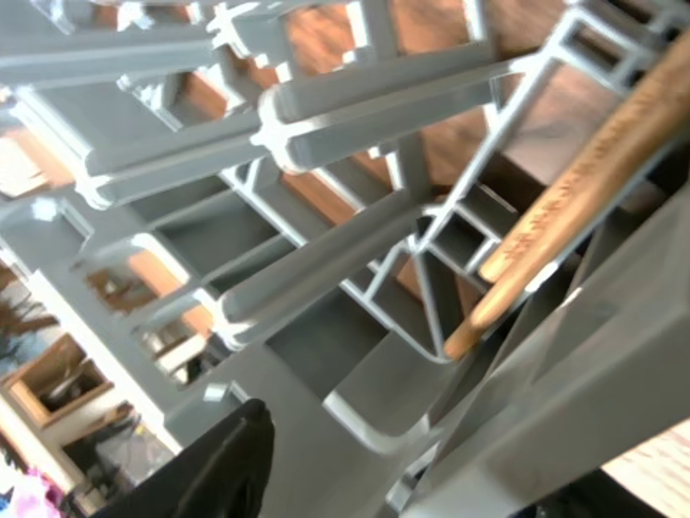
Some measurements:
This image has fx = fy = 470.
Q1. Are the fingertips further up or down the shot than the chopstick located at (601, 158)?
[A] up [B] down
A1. [B] down

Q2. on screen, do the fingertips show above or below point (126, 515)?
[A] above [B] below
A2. [A] above

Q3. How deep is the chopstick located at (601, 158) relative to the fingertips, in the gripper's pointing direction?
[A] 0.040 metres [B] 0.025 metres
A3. [A] 0.040 metres

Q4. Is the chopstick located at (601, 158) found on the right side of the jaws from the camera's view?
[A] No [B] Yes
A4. [B] Yes

